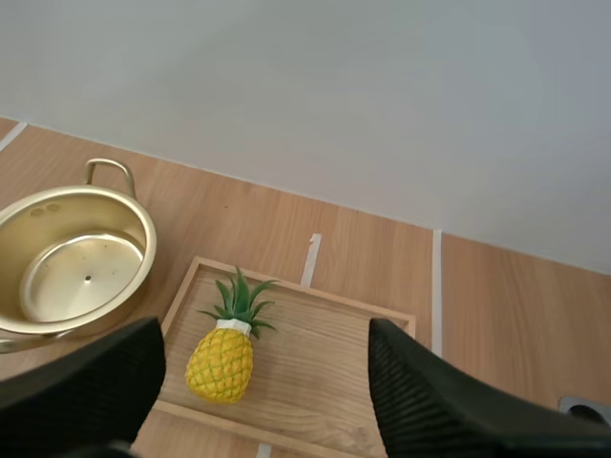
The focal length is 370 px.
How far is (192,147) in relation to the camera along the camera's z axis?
19.48 inches

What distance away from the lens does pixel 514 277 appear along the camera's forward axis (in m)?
0.49

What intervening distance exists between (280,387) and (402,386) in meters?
0.31

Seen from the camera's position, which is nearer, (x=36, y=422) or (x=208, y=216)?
(x=36, y=422)

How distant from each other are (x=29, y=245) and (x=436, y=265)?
47.5 centimetres

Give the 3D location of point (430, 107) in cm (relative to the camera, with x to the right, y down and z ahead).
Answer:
(12.4, -12.7, 37.3)

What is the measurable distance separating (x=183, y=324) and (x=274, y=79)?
0.28m

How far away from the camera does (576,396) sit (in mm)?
410

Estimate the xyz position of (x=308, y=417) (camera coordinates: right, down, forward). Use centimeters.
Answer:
(0.1, 17.9, 35.7)

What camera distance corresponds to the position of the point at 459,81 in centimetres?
34.5

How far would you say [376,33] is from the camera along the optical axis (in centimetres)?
32.7

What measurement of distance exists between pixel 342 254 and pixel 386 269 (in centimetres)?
5.9

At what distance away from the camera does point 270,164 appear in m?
0.49

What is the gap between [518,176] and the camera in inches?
16.45

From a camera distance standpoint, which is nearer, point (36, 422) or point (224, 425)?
point (36, 422)

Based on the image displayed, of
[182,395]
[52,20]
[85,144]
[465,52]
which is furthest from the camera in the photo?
[85,144]

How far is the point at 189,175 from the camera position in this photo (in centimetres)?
51.8

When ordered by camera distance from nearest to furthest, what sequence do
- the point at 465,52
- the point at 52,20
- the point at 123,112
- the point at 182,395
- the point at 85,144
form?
the point at 465,52, the point at 182,395, the point at 52,20, the point at 123,112, the point at 85,144

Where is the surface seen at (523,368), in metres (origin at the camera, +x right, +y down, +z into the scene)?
(0.248, 0.157, 0.421)

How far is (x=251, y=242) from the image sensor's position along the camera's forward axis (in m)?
0.47

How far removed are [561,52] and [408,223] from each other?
0.27 meters

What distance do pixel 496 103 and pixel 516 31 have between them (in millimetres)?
67

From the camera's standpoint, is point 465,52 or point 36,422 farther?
point 465,52
